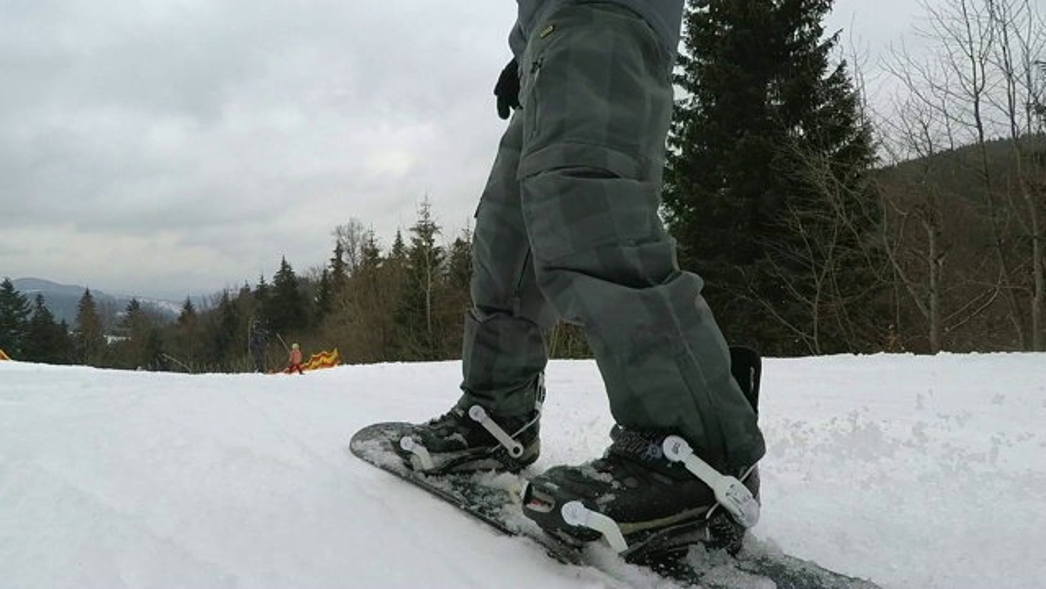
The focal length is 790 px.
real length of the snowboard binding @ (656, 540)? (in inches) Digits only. 11.0
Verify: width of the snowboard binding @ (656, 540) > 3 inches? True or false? True
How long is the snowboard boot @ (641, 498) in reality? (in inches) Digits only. 11.4
